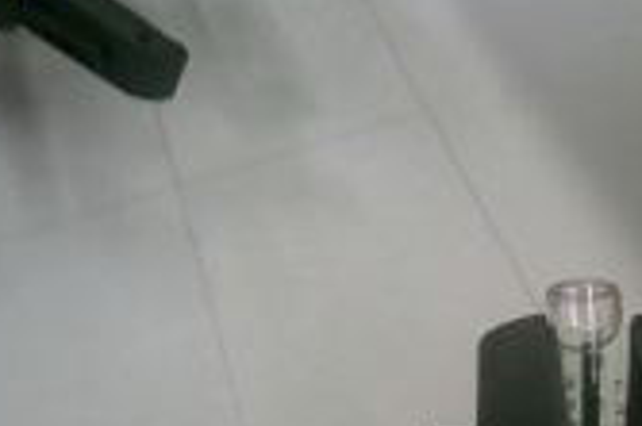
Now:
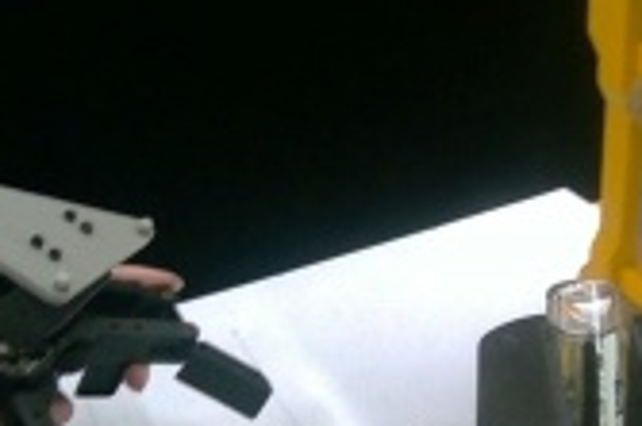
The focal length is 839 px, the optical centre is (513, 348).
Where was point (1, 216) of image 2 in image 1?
out of view
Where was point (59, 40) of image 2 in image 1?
out of view
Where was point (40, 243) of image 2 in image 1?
out of view
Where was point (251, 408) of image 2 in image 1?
out of view
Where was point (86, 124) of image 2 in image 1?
out of view
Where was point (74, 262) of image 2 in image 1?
out of view
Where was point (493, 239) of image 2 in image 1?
out of view
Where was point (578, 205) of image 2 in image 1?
out of view
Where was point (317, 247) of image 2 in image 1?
out of view
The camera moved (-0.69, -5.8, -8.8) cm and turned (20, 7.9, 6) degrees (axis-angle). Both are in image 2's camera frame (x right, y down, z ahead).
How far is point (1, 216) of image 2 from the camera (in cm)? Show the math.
Match in image 1: out of view, so can't triangulate
Depth ~ 29.2 cm
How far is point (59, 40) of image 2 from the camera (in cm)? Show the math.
Match in image 1: out of view, so can't triangulate
Depth ~ 87.0 cm
